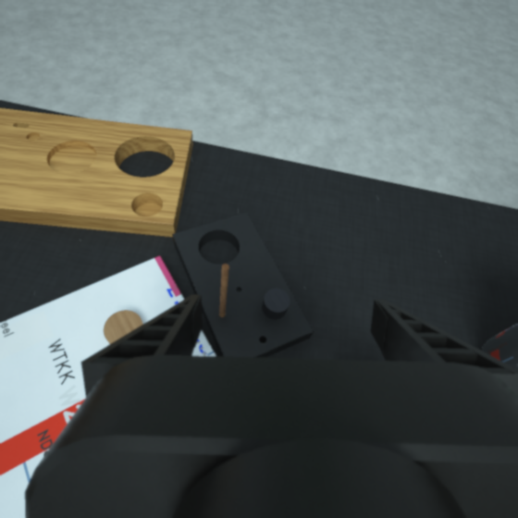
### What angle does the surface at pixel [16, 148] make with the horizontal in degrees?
0

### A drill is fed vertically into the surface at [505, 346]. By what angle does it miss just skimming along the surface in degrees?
0

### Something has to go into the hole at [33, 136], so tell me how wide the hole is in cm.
1.1

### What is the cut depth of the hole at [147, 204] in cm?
1.4

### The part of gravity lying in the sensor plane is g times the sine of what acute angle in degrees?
33

